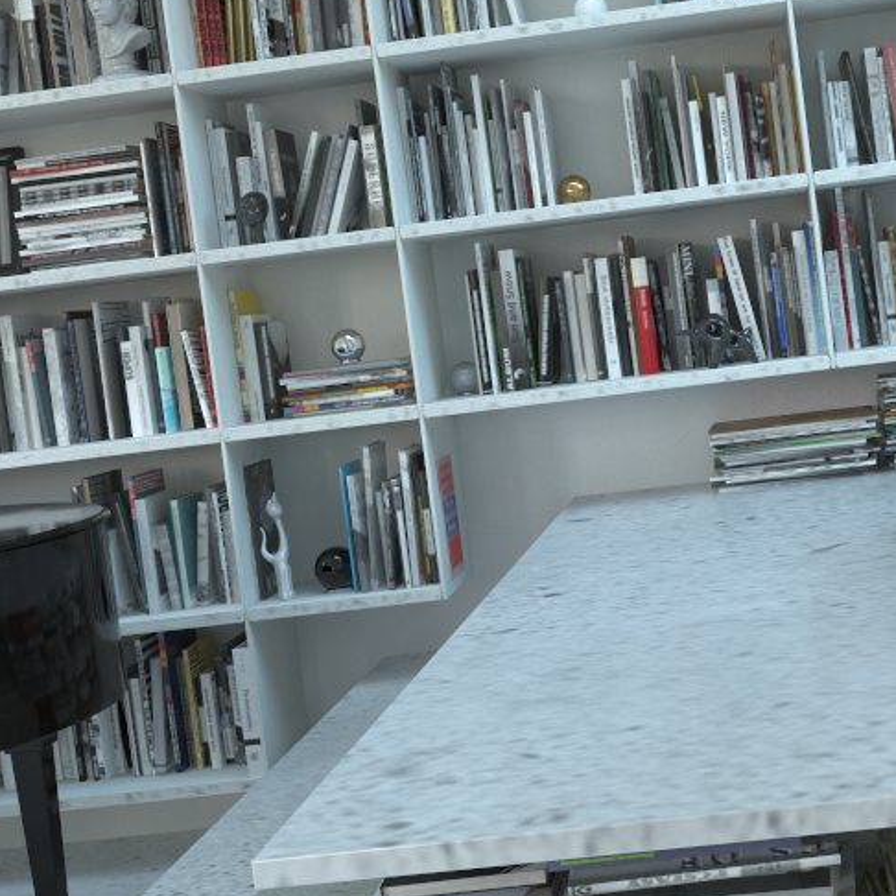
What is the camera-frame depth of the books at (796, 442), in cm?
348.2
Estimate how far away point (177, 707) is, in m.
3.57
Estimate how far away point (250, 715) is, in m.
3.49
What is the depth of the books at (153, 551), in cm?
351.6
